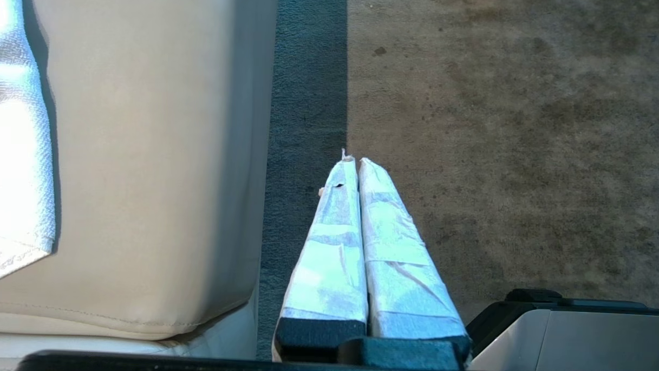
Is point column 425, row 131 located more distant from the camera compared to point column 180, row 166?
Yes
how far is point column 367, row 17 from point column 425, row 131 in real life
0.285 meters
Depth to point column 190, row 193, please.
0.256 meters
Work out how far point column 367, row 17 is from the camera's viewpoint.
0.768 meters
